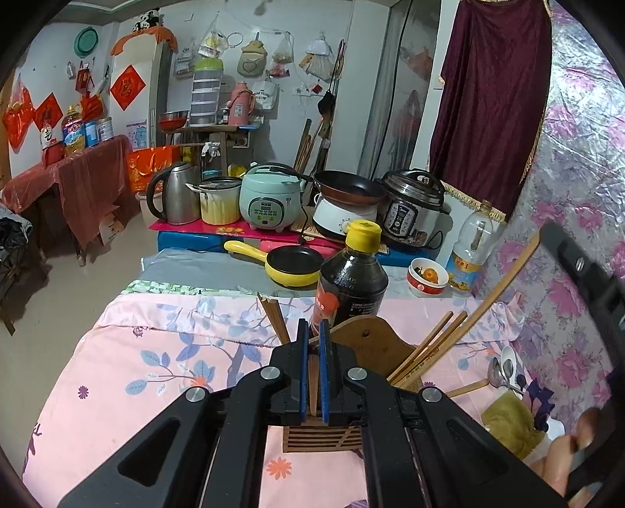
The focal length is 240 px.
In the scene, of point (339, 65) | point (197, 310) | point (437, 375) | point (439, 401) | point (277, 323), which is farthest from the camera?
point (339, 65)

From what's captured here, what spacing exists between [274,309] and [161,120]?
1948 millimetres

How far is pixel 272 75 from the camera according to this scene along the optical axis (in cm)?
158.2

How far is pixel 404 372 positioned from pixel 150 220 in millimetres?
1916

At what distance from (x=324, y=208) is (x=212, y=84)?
1.53 m

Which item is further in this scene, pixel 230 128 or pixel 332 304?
pixel 230 128

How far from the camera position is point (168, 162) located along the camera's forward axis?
4.515 feet

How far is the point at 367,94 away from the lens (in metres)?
1.61

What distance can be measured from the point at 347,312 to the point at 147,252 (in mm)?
1611

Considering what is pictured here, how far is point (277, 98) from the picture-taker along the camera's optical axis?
1.72 m

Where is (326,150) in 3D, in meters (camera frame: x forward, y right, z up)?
(1.946, 0.117, 1.018)

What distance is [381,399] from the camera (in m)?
0.07

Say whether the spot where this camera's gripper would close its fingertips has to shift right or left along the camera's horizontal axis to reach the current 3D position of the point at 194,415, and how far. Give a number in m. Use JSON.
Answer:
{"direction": "left", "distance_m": 0.035}

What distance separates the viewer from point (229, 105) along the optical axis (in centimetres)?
147.2

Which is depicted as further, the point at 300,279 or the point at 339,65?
the point at 339,65

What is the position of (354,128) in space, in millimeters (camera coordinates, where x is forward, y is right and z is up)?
(1802, 348, 1178)

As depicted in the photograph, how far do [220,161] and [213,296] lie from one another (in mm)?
1529

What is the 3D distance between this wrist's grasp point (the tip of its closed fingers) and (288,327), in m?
0.32

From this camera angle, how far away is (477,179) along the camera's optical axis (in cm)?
64.7

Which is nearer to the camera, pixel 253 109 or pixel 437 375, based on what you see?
pixel 437 375

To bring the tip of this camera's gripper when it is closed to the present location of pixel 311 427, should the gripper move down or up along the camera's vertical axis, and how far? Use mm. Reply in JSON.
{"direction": "down", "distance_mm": 125}

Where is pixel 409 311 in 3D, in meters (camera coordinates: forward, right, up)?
(0.510, 0.219, -0.102)

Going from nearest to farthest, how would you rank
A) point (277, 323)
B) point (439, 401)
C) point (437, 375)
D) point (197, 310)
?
point (439, 401) → point (277, 323) → point (437, 375) → point (197, 310)

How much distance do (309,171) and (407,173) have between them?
1.45 m

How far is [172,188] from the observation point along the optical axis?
715mm

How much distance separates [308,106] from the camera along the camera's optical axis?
5.891 ft

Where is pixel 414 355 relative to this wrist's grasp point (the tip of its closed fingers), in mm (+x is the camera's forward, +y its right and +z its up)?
(99, 108, -60)
